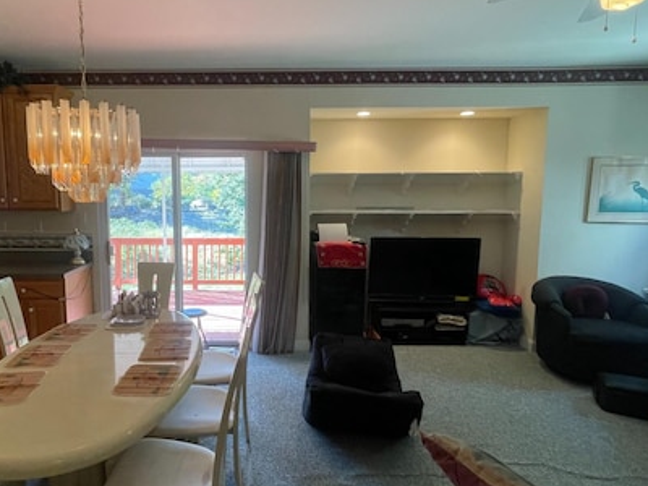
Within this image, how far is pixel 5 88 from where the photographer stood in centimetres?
313

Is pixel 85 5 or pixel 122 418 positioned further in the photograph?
pixel 85 5

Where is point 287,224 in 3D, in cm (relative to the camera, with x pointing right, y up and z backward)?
(-37, 17, -387)

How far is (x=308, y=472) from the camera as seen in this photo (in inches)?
92.4

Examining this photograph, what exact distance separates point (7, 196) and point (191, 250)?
1.67m

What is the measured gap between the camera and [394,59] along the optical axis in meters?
3.69

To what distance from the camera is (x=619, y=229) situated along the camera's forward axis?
4.39 metres

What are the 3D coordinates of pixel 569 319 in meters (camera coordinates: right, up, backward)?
(1.84, -0.60, -3.71)

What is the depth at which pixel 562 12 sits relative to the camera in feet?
9.37

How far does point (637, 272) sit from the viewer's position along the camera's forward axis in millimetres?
4468

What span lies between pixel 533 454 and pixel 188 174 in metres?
3.27

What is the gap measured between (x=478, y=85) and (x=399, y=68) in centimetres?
72

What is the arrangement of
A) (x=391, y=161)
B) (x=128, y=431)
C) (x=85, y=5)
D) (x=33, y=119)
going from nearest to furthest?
1. (x=128, y=431)
2. (x=33, y=119)
3. (x=85, y=5)
4. (x=391, y=161)

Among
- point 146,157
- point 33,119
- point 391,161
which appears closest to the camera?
point 33,119

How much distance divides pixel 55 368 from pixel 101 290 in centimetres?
232

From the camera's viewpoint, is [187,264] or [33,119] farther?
[187,264]

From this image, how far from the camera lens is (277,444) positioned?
2.56 metres

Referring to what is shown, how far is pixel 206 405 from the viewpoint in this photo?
2107 millimetres

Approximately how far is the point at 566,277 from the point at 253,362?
2866 mm

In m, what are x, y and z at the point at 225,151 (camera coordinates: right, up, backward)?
(-0.91, 0.82, -3.77)

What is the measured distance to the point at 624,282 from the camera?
447cm

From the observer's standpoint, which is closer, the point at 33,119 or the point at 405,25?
the point at 33,119

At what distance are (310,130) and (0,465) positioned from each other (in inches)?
137
